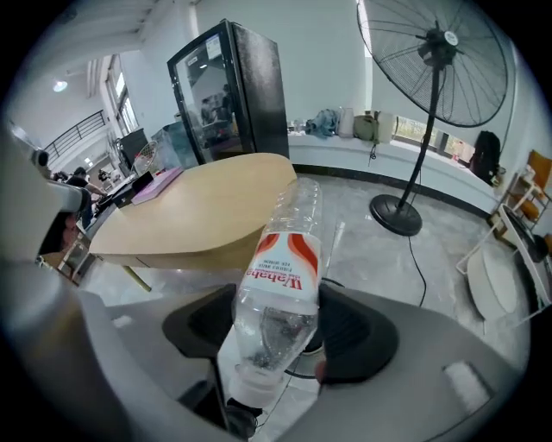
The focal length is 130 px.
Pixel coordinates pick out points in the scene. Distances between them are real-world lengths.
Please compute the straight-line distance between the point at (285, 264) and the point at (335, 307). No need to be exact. Around 4 cm
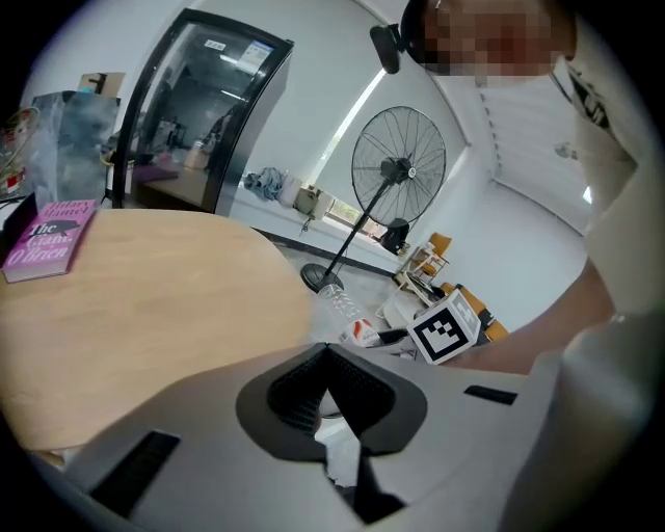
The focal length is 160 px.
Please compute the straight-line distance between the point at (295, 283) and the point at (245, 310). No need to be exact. Around 16 cm
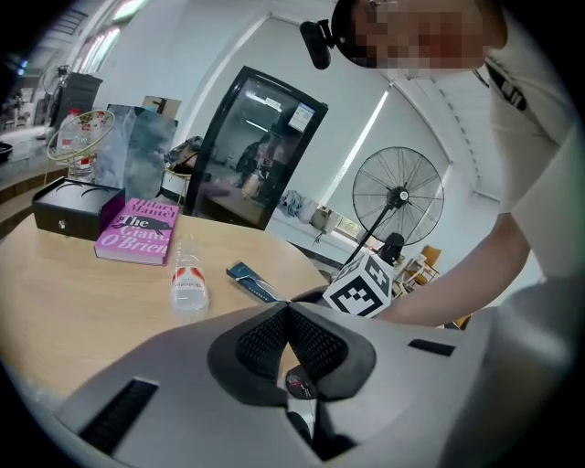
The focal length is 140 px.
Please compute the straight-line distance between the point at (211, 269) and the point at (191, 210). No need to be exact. Around 39 cm
